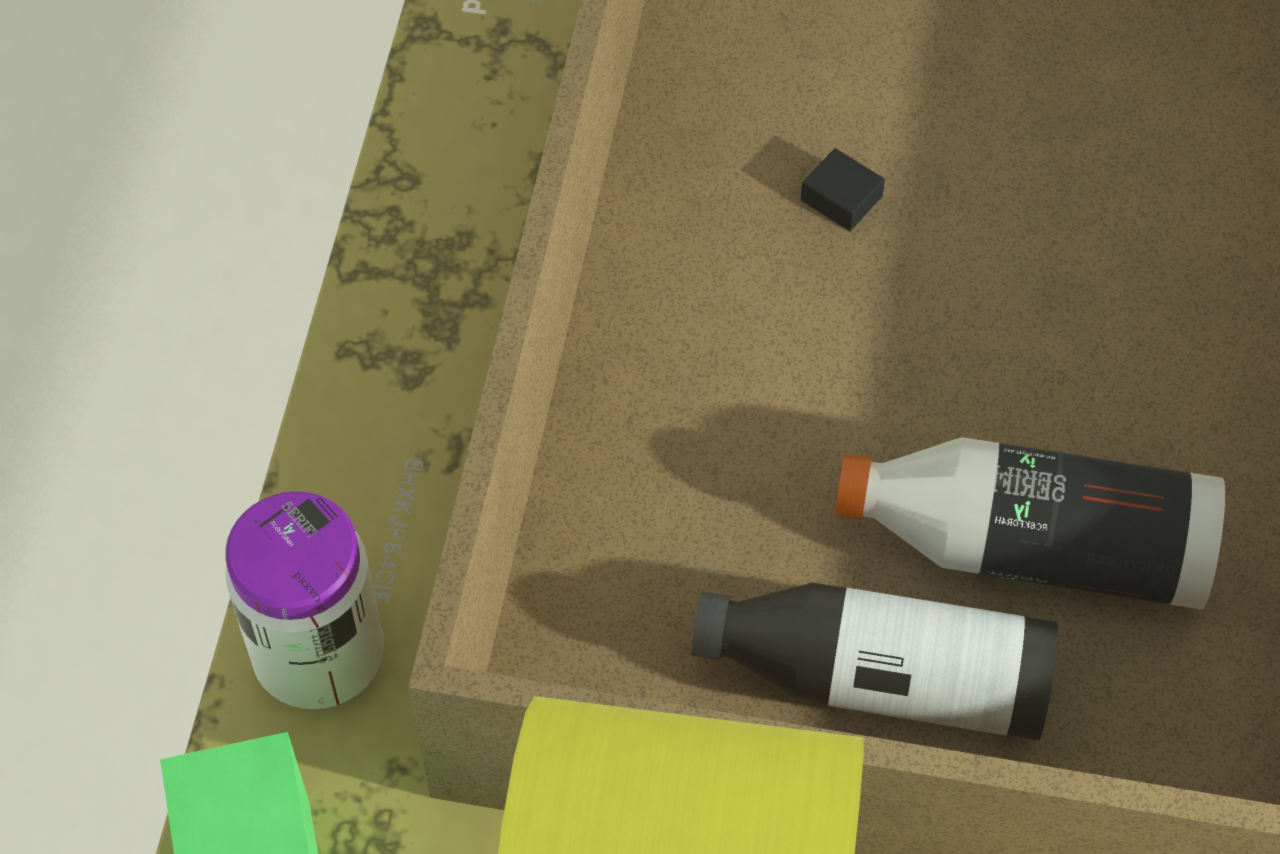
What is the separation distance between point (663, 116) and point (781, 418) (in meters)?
0.194

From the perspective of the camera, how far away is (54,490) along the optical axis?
1.996 m

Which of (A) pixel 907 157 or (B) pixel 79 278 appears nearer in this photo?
(A) pixel 907 157

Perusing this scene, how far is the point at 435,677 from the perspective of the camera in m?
1.053

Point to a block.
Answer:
(842, 189)

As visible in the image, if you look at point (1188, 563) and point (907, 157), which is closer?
point (1188, 563)

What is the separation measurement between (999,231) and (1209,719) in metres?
0.283

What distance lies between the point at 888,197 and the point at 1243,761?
347 millimetres

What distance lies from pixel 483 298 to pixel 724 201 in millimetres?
136

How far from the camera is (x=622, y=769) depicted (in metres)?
0.708

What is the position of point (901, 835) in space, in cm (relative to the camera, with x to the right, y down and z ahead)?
(11.2, 17.5, 109.0)

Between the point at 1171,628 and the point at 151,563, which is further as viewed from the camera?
the point at 151,563

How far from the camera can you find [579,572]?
1.209 meters

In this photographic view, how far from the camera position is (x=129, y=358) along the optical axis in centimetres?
205.7

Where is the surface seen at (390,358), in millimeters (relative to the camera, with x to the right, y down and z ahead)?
(-125, -34, 1273)

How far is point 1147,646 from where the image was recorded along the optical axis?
118.8cm

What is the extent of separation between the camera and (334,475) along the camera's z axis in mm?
1239

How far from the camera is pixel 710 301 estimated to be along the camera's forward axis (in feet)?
4.219
